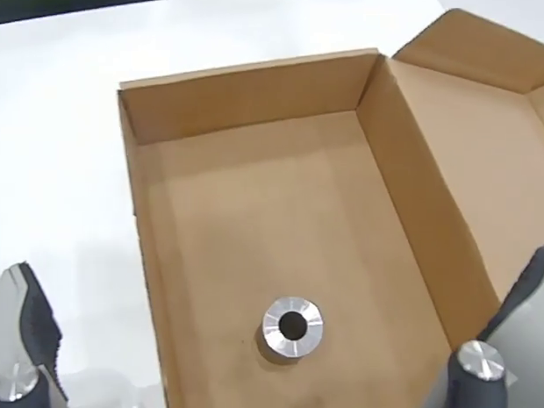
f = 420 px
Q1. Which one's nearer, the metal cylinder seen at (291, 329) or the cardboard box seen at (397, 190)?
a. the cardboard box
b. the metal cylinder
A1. b

